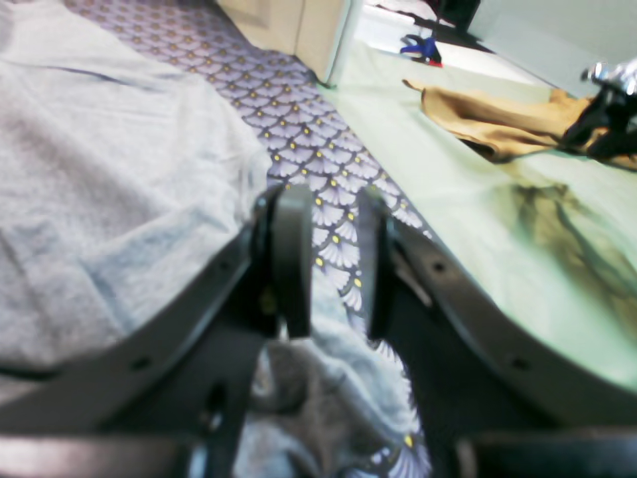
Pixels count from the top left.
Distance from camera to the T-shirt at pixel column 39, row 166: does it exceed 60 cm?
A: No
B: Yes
A

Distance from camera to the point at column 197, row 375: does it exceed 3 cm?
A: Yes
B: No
A

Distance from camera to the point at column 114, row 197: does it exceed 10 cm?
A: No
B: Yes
B

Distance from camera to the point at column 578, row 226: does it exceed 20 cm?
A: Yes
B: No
A

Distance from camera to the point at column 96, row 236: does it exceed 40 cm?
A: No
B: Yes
A

